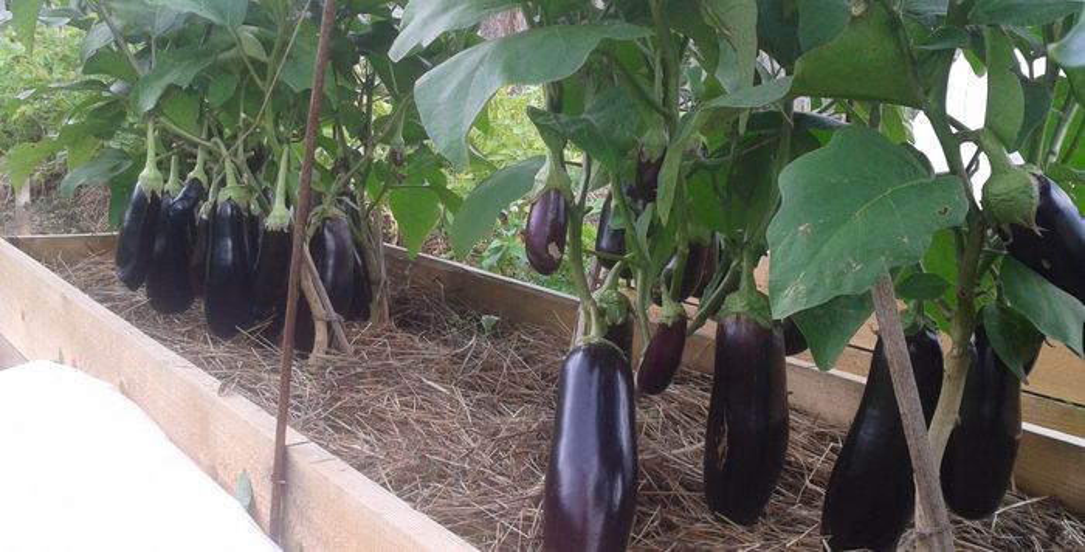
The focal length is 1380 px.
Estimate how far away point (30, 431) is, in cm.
167.5
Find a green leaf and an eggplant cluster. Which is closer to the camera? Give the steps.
Green leaf: pixel (498, 70), depth ≈ 117.5 cm
Eggplant cluster: pixel (234, 255), depth ≈ 209.1 cm
Compare the depths: 117.5 < 209.1
Closer: green leaf
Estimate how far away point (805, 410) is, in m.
1.955
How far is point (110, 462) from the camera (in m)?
1.588
